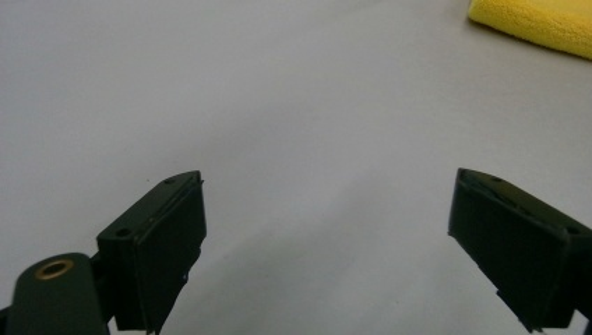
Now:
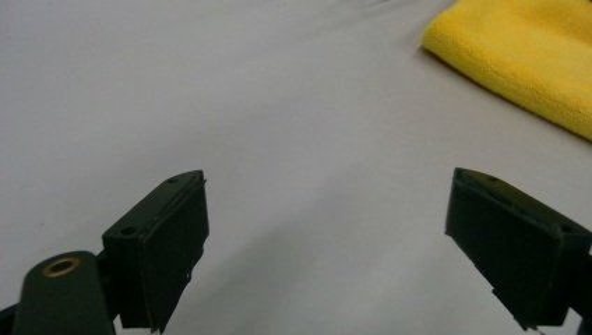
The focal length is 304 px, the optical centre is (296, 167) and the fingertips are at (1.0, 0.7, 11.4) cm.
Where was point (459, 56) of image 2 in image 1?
[517, 23]
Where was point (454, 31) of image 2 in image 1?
[507, 1]
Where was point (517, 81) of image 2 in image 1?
[586, 33]
